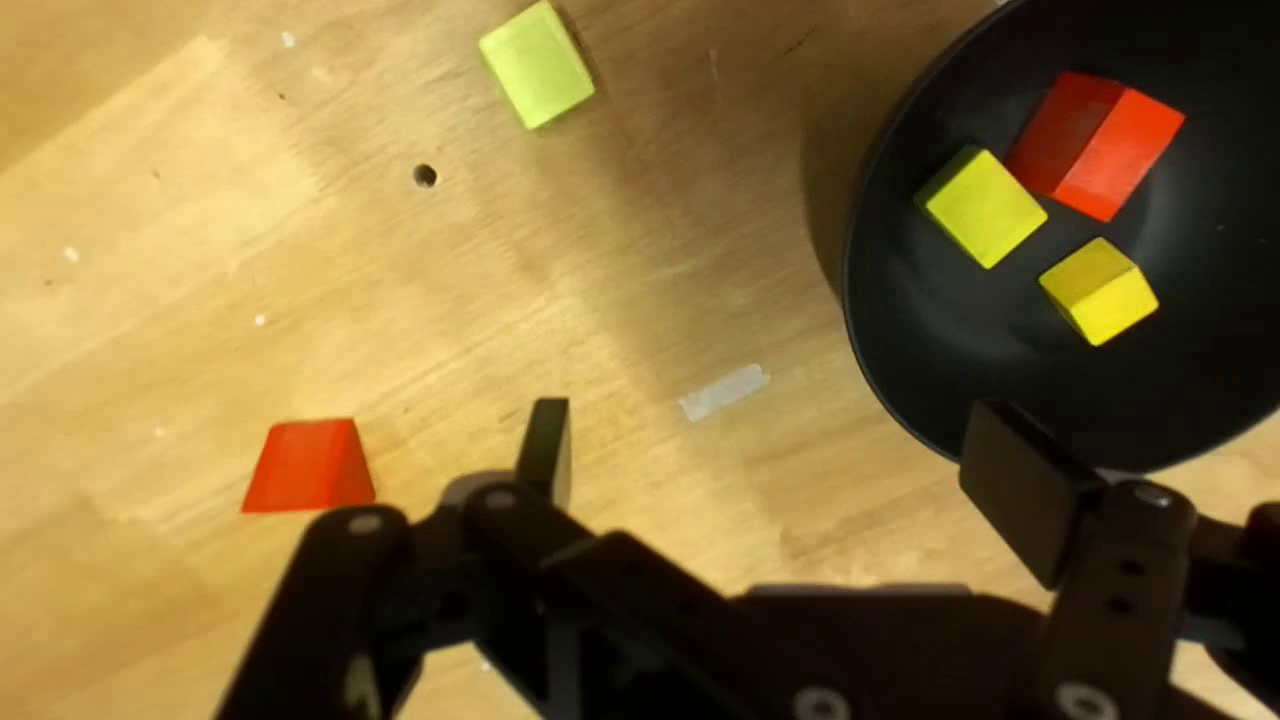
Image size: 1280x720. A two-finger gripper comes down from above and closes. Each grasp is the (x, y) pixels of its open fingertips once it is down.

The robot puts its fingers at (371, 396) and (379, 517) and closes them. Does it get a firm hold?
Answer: No

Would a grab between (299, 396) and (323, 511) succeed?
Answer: Yes

